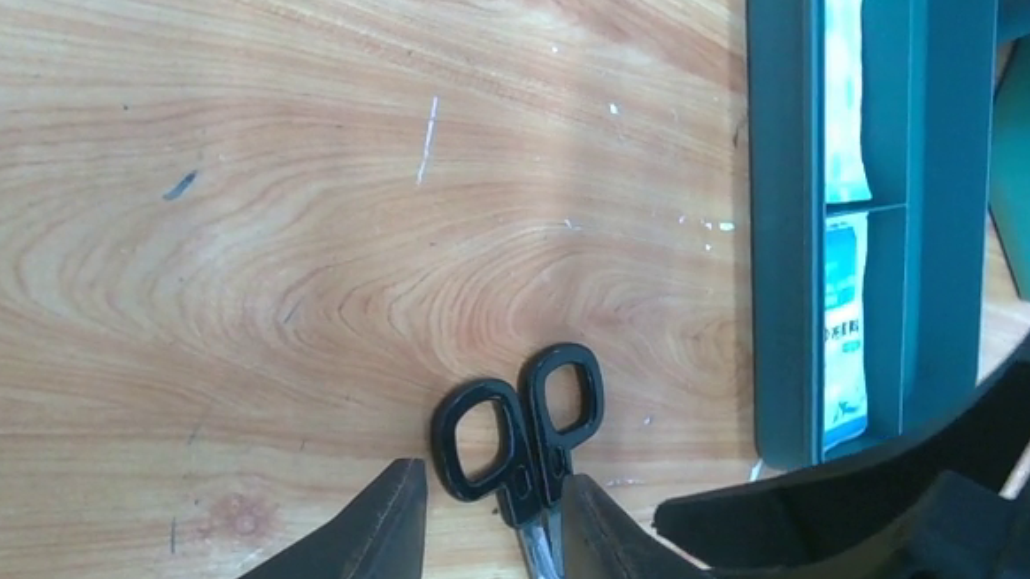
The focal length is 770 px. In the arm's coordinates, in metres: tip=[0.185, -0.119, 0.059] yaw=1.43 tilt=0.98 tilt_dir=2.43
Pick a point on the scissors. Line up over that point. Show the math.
Scissors: pixel (524, 477)
Going straight down, the gripper lands at: (351, 439)
Gap right in the image ≈ 0.055 m
Gap up in the image ≈ -0.015 m
Image right, in the arm's axes = (cos(yaw), sin(yaw)) = (cos(1.43), sin(1.43)) = (0.140, 0.990)
Image up, in the arm's axes = (-sin(yaw), cos(yaw)) = (-0.990, 0.140)
Move = gap right × image right + gap up × image up = 0.055 × (0.140, 0.990) + (-0.015) × (-0.990, 0.140) = (0.023, 0.052) m
New position = tip + move = (0.185, -0.119) + (0.023, 0.052) = (0.208, -0.067) m
Distance to move = √(0.023² + 0.052²) = 0.057 m
Lined up to begin with (within 0.02 m)? 0.057 ≥ 0.02, so no
